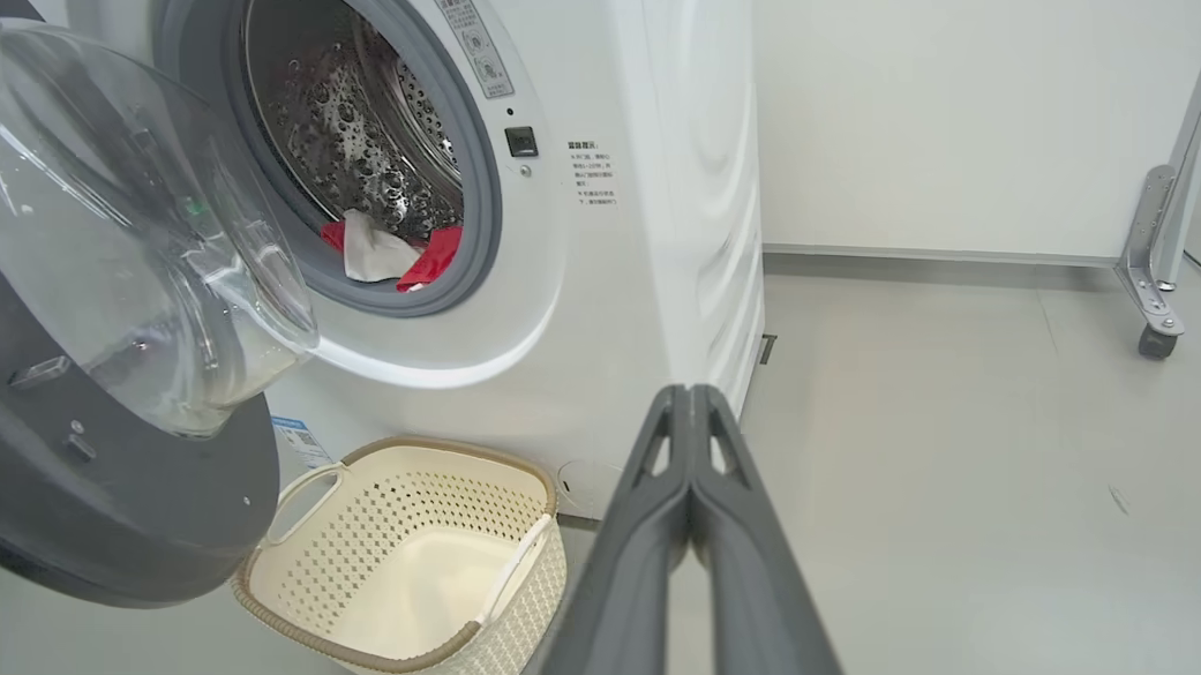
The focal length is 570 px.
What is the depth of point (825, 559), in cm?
64.0
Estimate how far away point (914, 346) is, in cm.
92.0
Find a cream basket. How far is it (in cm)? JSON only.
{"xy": [483, 651], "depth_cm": 50.3}
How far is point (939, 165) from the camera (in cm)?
87.9
